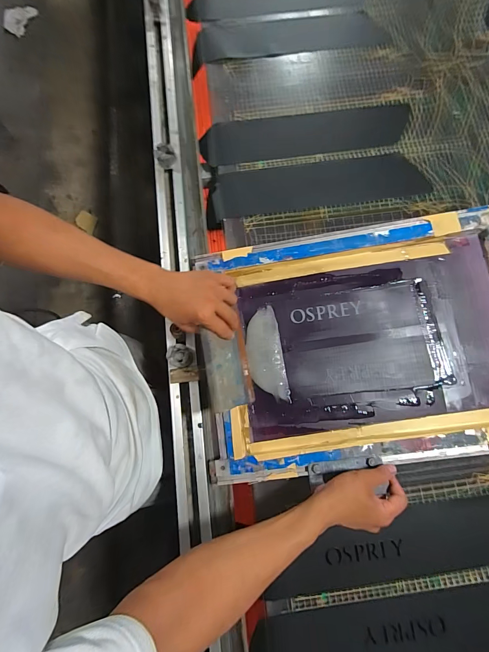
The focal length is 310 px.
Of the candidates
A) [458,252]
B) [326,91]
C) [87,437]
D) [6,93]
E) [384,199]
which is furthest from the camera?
[6,93]

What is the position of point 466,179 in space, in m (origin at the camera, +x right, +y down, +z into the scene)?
(0.474, -0.310, 0.615)

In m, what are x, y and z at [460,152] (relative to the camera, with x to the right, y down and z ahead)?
(0.471, -0.374, 0.626)

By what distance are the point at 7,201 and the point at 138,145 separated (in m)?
1.450

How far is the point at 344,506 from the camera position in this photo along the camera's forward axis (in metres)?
0.399

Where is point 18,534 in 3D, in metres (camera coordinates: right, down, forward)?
(-0.162, 0.152, 0.243)

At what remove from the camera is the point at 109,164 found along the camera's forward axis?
1.608m

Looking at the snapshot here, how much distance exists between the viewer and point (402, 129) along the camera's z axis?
641 millimetres

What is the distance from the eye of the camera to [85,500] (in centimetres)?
34.5

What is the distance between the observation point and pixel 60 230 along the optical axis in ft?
1.250

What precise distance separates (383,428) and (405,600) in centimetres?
26.4

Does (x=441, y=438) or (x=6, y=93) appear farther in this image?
(x=6, y=93)

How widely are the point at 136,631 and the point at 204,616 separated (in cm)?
6.9

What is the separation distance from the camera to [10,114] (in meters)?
1.611

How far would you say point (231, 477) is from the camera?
0.508m

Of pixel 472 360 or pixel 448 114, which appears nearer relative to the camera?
pixel 472 360

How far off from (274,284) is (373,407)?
278mm

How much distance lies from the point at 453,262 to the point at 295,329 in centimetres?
30.8

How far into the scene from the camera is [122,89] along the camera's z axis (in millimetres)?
1666

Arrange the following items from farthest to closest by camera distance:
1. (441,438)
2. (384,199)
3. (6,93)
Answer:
(6,93), (384,199), (441,438)

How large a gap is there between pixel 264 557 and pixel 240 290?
404 mm

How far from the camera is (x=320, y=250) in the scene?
0.551 metres

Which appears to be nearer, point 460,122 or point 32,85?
point 460,122
